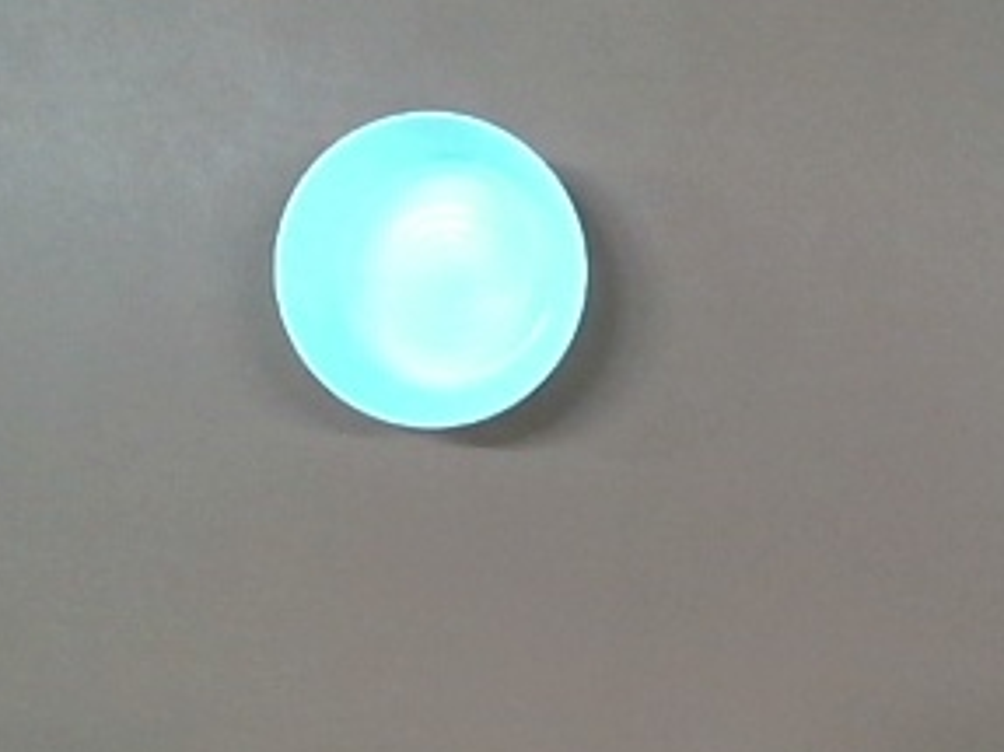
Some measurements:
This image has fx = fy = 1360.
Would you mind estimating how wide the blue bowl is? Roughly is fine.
Approximately 0.12 m.
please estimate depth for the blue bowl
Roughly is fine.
Approximately 0.56 m.
